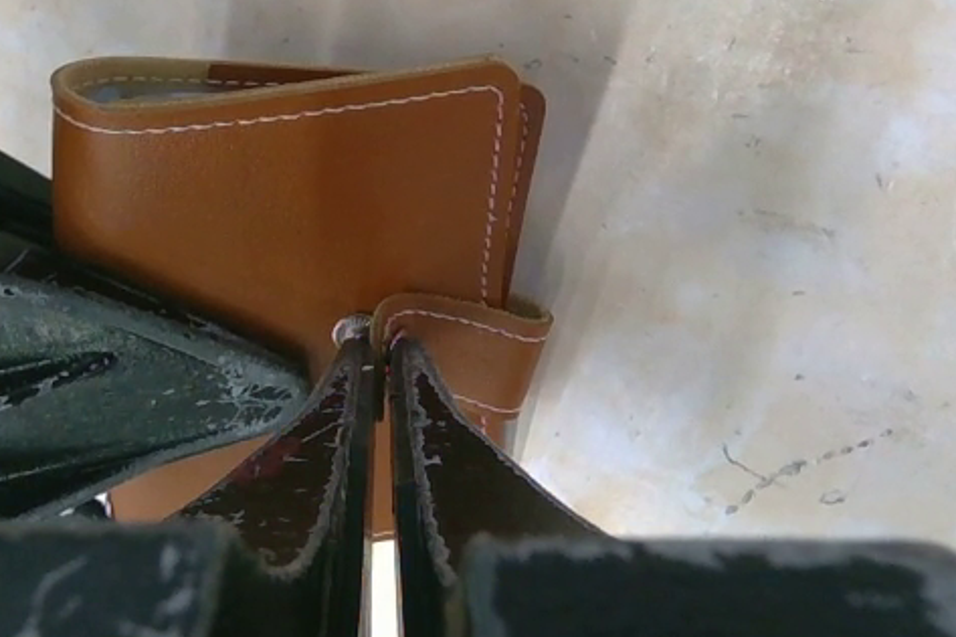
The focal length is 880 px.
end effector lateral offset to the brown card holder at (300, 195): Left by 0.5 in.
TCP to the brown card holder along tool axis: 0.4 in.
